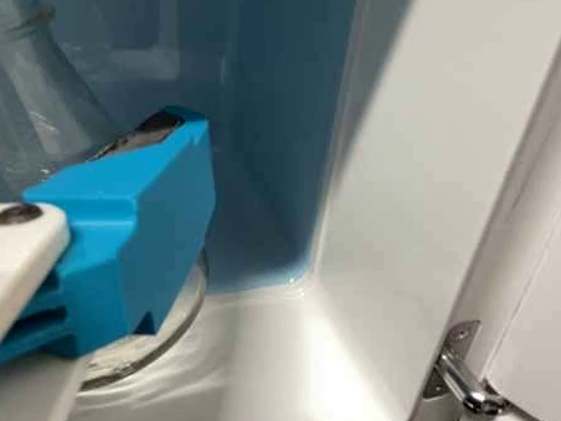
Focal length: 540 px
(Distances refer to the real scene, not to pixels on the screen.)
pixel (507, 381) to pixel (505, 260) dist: 3.6 centimetres
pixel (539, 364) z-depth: 14.5 centimetres
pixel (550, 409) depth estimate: 14.4 centimetres
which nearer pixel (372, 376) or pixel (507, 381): Pixel (507, 381)
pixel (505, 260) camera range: 14.8 centimetres
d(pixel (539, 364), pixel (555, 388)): 0.7 centimetres
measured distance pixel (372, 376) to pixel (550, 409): 5.6 centimetres
